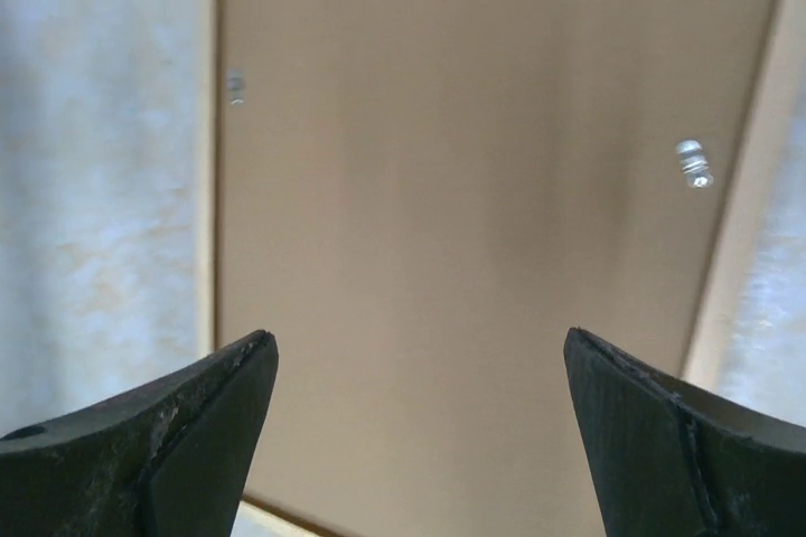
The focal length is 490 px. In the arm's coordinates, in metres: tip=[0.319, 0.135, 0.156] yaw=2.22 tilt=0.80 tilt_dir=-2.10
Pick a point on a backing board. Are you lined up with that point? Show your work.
Backing board: at (462, 201)
Spot straight below the gripper: (515, 274)
Gap right in the image ≈ -0.032 m
Gap up in the image ≈ 0.042 m
Image right, in the arm's axes = (cos(yaw), sin(yaw)) = (cos(2.22), sin(2.22)) = (-0.605, 0.797)
Image up, in the arm's axes = (-sin(yaw), cos(yaw)) = (-0.797, -0.605)
Move = gap right × image right + gap up × image up = -0.032 × (-0.605, 0.797) + 0.042 × (-0.797, -0.605) = (-0.014, -0.051) m
Target = tip + move = (0.319, 0.135) + (-0.014, -0.051) = (0.305, 0.084) m
Length of the move = √((-0.014)² + (-0.051)²) = 0.053 m
Lined up (within 0.02 m)? 0.053 ≥ 0.02, so no
